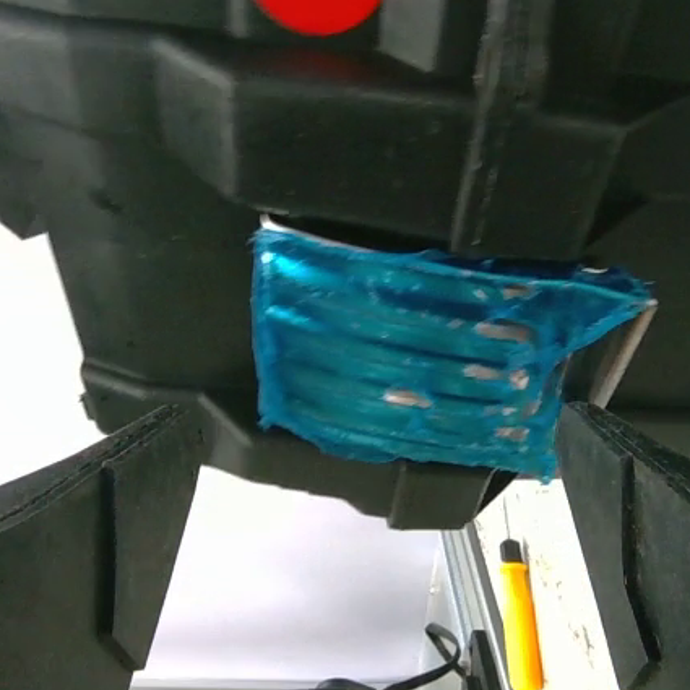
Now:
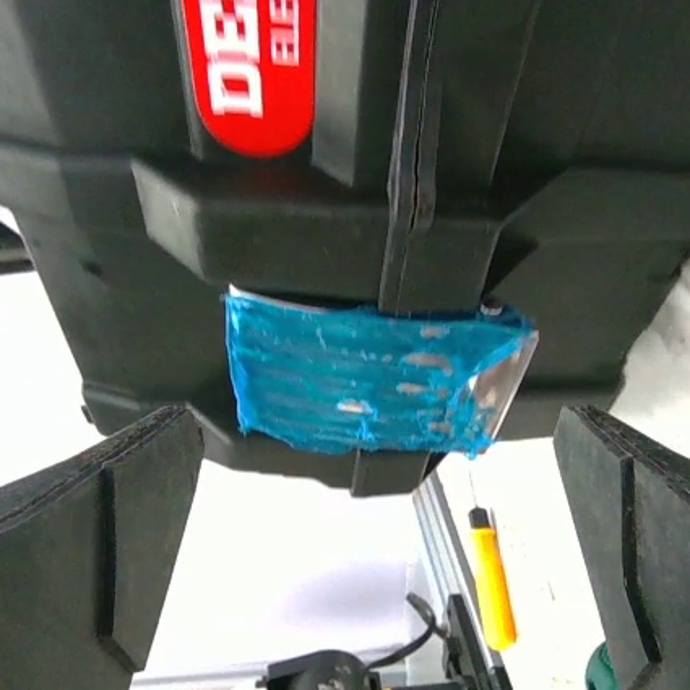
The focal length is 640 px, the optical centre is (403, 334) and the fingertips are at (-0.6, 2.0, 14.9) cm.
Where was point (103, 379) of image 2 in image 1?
[106, 356]
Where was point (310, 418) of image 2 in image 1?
[348, 410]
